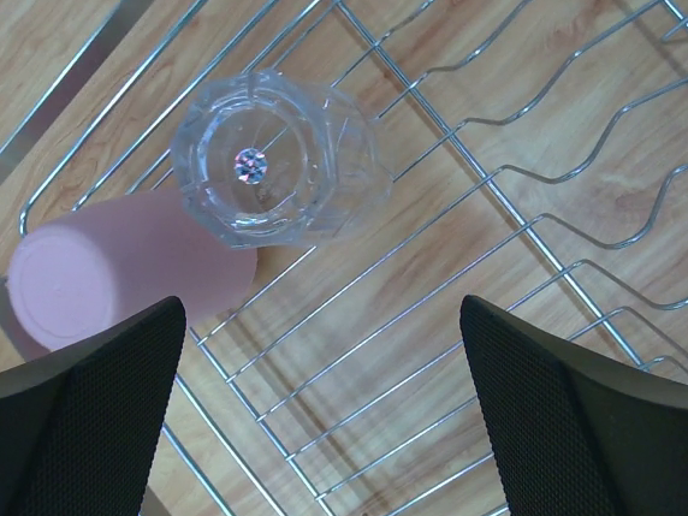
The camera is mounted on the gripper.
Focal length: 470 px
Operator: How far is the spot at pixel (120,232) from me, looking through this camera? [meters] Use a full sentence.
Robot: Relative to the camera, the spot at pixel (120,232) sits at a depth of 0.180 meters.
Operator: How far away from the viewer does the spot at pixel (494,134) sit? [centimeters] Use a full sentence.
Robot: Looking through the camera, the spot at pixel (494,134) is about 25.8 centimeters away.
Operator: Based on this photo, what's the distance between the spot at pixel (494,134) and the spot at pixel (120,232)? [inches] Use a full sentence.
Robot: From the spot at pixel (494,134) to the spot at pixel (120,232) it is 7.8 inches.
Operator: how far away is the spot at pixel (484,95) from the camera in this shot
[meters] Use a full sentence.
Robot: Measured from the camera, the spot at pixel (484,95) is 0.256 meters away.
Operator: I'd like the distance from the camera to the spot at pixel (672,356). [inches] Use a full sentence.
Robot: The spot at pixel (672,356) sits 10.0 inches from the camera.
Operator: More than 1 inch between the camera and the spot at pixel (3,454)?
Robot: yes
